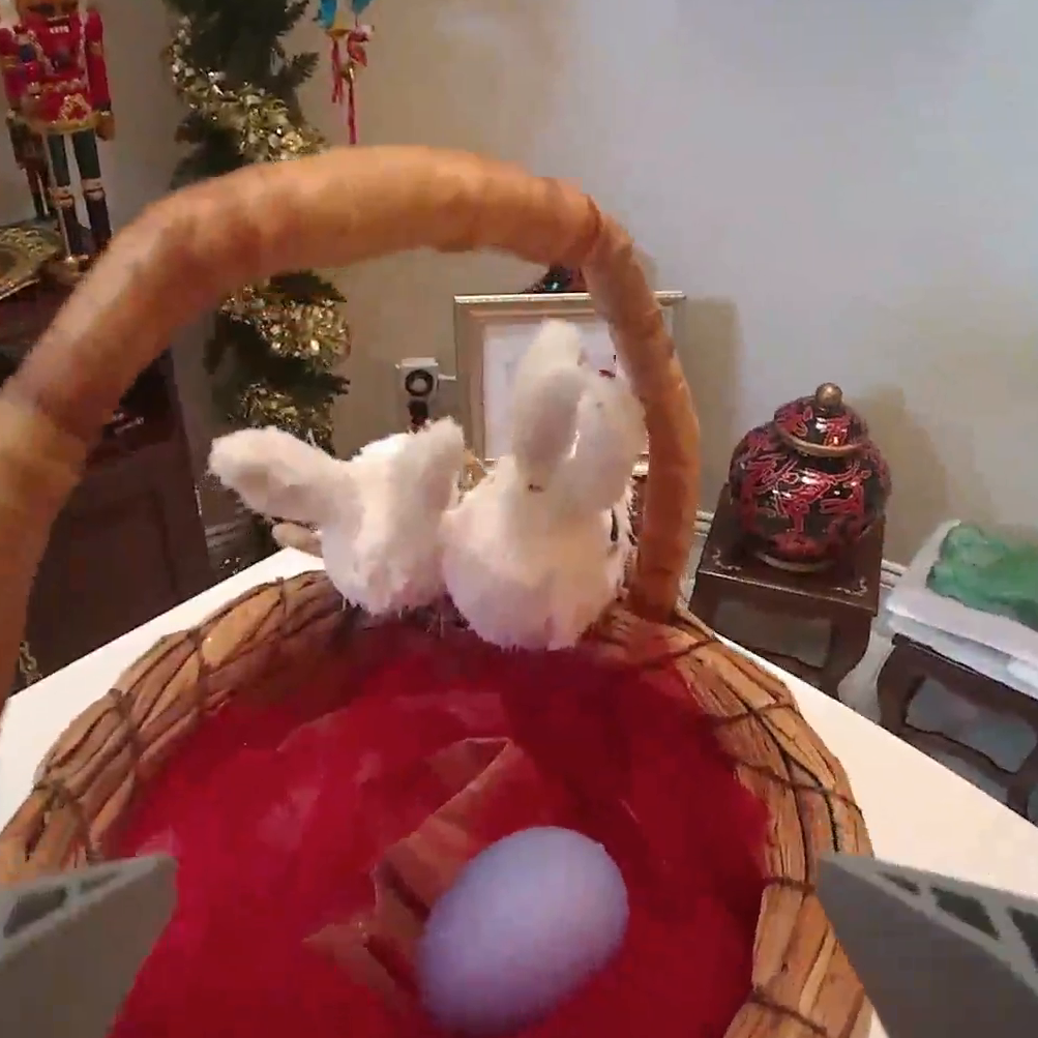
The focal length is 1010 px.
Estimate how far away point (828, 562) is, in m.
1.374
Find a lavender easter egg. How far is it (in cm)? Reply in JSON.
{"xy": [530, 917], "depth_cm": 21.8}
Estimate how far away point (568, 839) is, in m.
0.232
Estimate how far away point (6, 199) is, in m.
1.194
